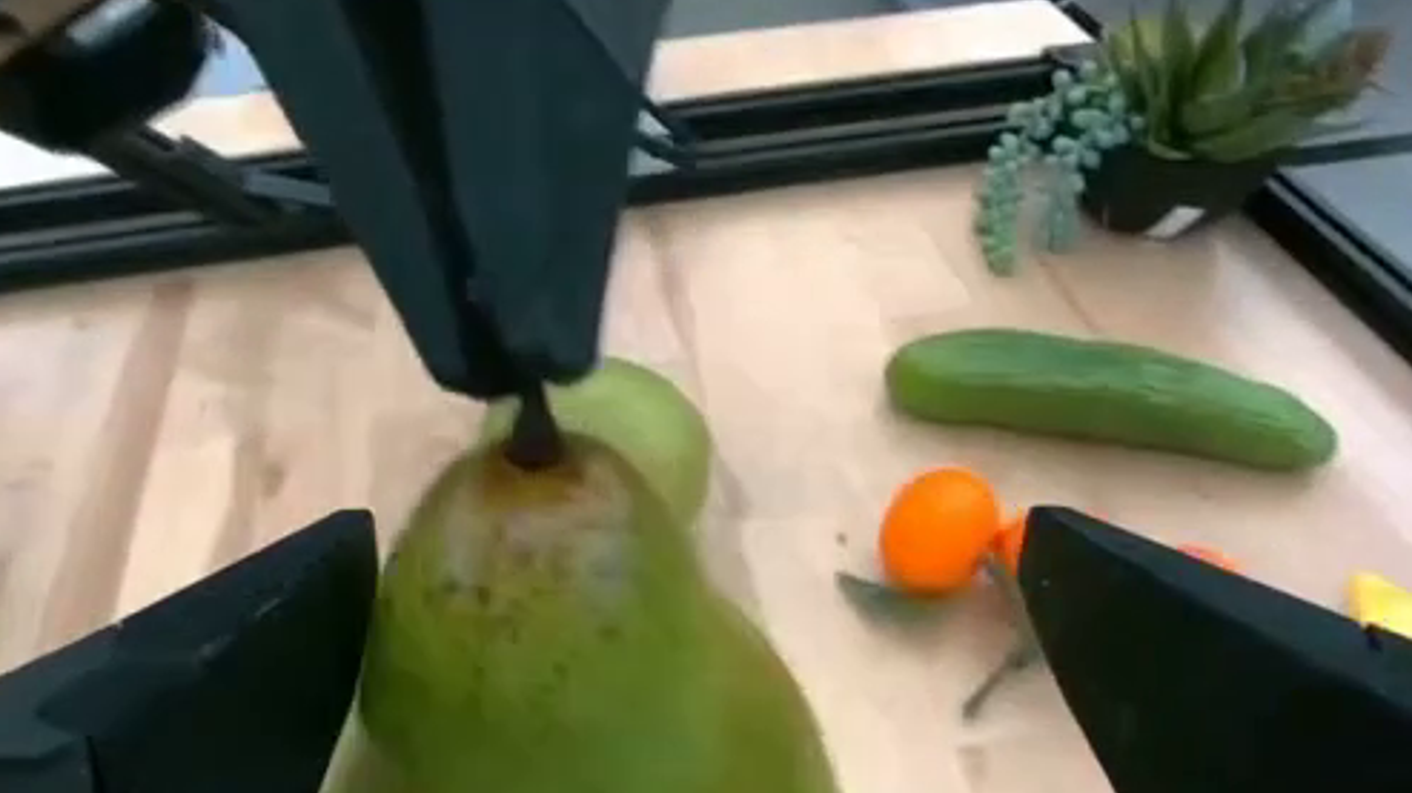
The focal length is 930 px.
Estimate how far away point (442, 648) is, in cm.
8.7
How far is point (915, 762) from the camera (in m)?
0.285
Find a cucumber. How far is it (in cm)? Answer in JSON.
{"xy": [1035, 382], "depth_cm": 35.3}
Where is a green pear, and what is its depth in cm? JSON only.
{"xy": [625, 407], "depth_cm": 30.6}
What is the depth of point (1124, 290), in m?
0.430
